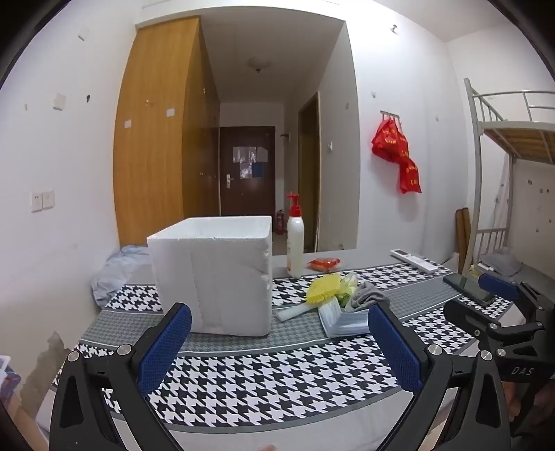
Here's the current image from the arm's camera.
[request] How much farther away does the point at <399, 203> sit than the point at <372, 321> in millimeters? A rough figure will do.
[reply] Roughly 1440mm farther from the camera.
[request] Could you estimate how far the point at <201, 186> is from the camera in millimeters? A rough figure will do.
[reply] 2076mm or so.
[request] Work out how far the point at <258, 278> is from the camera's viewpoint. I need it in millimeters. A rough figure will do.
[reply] Around 282mm.
